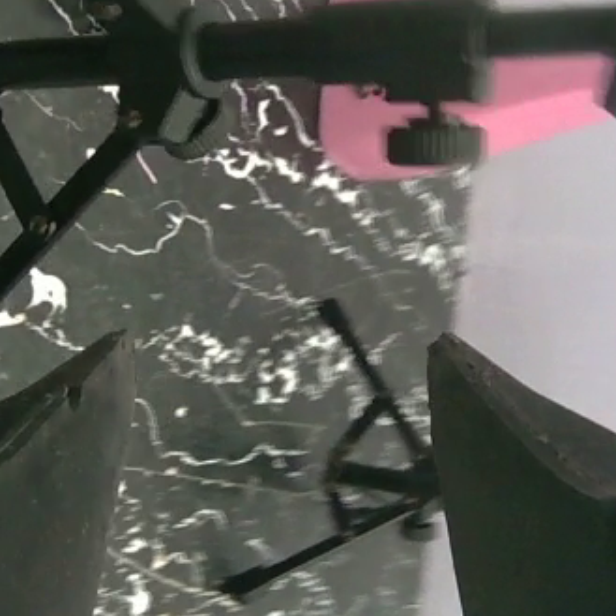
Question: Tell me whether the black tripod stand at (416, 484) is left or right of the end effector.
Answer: right

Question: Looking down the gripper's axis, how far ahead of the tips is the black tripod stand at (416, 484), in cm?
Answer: 8.6

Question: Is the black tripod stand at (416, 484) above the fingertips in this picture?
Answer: no

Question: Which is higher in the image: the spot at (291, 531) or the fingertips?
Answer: the fingertips

